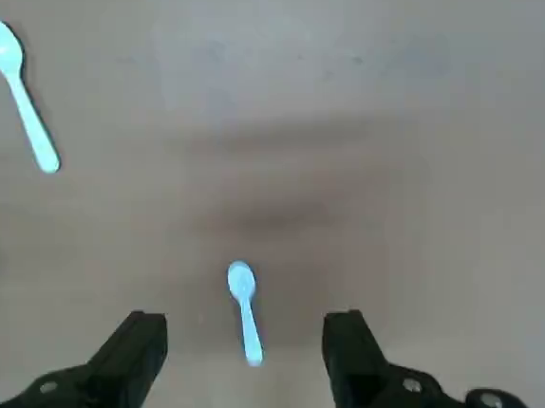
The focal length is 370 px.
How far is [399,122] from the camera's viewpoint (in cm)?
40.7

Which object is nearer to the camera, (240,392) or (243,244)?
(243,244)

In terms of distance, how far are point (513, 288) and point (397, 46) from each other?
34.6 cm

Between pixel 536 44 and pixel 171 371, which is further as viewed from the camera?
pixel 171 371

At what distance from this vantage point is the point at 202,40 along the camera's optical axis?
376 mm

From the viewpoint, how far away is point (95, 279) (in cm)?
46.0

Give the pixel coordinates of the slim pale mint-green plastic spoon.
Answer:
(24,100)

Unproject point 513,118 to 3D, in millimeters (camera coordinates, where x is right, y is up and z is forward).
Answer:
(269, 96, 409)

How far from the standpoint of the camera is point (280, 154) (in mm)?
415

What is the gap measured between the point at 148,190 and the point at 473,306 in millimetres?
443

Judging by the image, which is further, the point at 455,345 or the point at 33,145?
the point at 455,345

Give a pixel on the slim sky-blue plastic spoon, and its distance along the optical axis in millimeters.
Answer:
[246,299], 469 millimeters

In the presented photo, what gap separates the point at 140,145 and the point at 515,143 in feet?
1.392

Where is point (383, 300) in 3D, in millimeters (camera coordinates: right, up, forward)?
(144, -126, 480)

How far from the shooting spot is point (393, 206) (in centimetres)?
43.8

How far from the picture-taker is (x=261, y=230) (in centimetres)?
44.4

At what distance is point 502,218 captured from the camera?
447mm

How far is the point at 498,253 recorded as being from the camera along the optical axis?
46.2cm

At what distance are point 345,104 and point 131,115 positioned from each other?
0.764 feet
